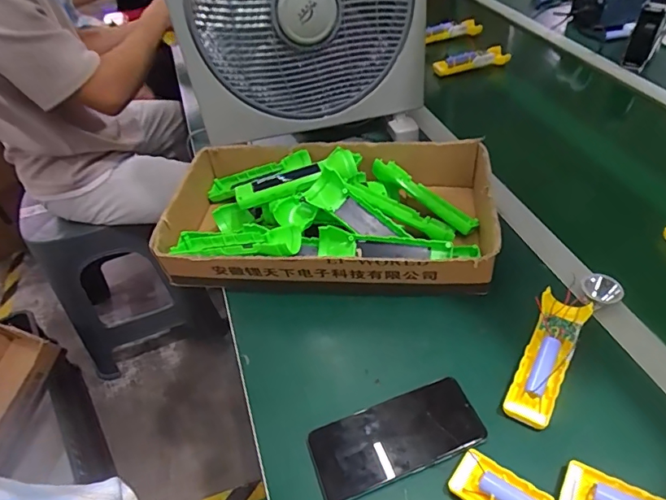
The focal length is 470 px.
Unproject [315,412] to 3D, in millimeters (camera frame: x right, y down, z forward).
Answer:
(-17, 170, 482)

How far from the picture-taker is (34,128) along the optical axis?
3.036ft

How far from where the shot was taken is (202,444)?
122.7 centimetres

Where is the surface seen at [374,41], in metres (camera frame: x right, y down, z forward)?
(0.066, -0.326, 0.741)

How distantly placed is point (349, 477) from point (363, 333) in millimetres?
166

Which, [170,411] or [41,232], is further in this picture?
[170,411]

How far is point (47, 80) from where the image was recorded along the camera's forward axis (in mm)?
827

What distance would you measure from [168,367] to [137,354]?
11.4 cm

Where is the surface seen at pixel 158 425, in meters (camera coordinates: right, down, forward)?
(-0.468, 0.475, 1.268)

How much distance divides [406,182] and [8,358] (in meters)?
1.064

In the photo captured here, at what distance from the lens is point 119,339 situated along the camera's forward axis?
1.292m

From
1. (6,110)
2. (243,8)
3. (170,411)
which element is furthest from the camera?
(170,411)

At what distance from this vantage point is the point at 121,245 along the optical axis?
1114 mm

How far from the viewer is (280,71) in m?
0.729

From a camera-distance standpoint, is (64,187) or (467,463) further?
(64,187)

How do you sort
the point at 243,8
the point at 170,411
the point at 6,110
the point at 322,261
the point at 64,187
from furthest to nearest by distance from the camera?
the point at 170,411
the point at 64,187
the point at 6,110
the point at 243,8
the point at 322,261

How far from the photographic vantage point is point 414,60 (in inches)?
30.67

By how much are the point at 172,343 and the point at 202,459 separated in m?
0.368

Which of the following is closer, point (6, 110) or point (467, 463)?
point (467, 463)

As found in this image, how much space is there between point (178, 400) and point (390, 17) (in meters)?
1.112

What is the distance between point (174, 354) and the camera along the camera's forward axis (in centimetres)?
139.7

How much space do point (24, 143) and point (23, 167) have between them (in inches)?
4.99

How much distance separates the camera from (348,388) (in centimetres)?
49.5
